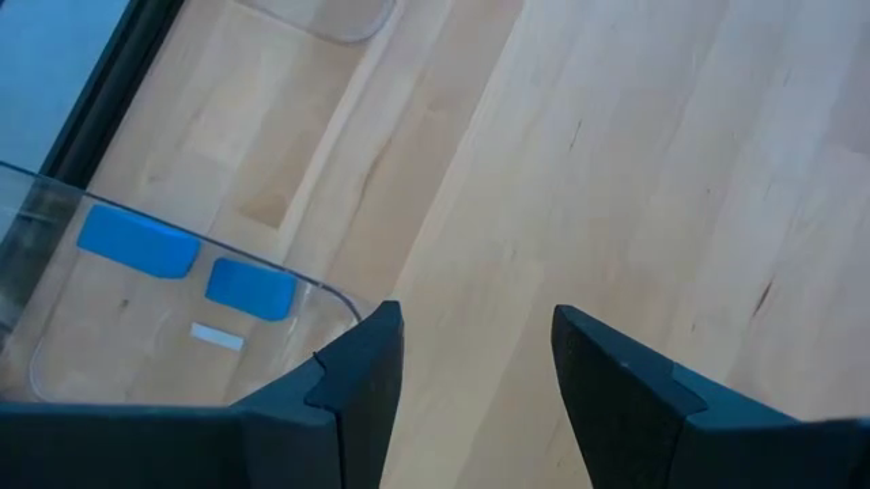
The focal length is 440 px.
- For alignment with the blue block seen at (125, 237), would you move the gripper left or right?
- left
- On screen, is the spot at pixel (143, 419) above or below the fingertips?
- below
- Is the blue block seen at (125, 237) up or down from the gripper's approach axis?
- down
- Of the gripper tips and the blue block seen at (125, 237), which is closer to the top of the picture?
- the blue block seen at (125, 237)
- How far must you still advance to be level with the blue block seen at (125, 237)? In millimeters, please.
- 181 mm
